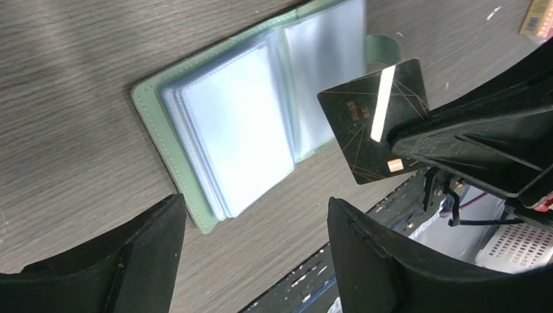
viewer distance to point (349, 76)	24 cm.
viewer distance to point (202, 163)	19 cm.
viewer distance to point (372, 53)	26 cm.
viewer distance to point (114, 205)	18 cm.
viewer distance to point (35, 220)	15 cm.
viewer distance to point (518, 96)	19 cm.
